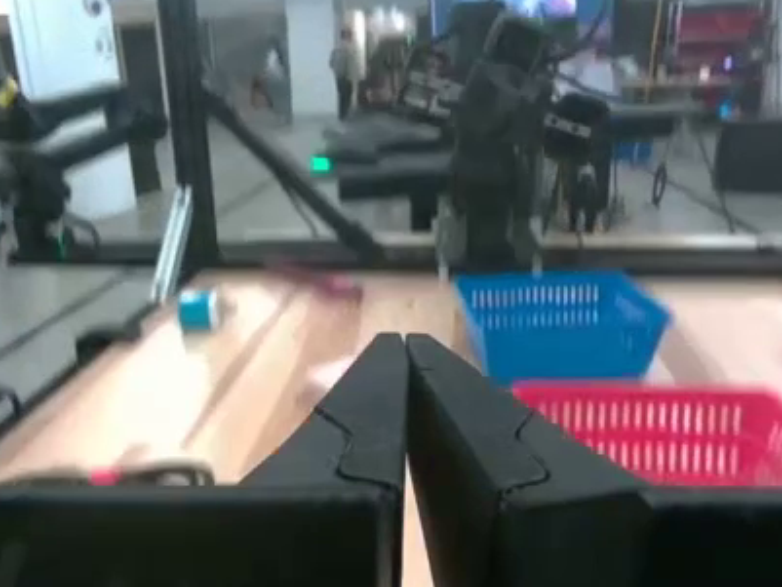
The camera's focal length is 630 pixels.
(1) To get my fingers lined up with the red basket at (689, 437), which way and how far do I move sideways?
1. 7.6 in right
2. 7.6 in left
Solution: 1
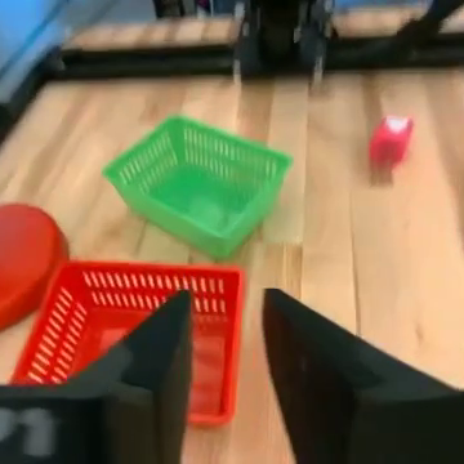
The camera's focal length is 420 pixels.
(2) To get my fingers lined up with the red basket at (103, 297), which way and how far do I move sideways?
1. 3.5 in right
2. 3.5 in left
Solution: 2
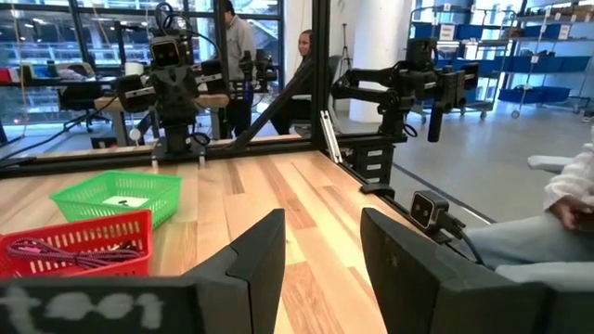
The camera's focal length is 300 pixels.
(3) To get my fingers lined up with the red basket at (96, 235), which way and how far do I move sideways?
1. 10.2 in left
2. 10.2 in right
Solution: 1
